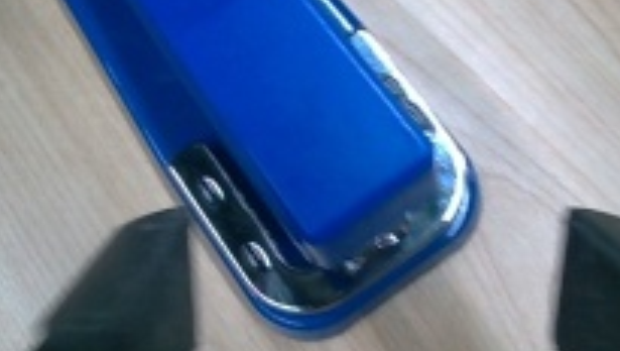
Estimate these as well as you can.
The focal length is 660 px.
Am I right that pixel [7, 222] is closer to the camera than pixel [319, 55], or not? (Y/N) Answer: N
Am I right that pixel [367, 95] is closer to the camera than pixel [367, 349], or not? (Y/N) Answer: Y
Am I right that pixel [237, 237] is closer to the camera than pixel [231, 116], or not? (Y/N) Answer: N
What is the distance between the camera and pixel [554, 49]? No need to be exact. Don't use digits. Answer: one hundred fifty-eight millimetres
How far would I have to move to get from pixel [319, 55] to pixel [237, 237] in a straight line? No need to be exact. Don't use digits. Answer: fifty-one millimetres
